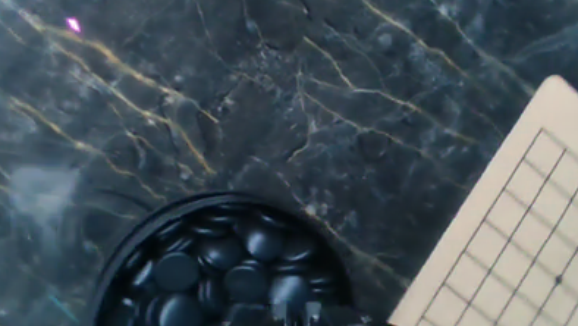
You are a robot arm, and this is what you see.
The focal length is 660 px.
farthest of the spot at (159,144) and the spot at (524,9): The spot at (524,9)
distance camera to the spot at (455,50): 40.6 cm
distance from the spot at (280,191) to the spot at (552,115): 18.9 cm
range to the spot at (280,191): 37.7 cm
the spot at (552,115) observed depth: 42.7 cm
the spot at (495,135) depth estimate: 41.5 cm
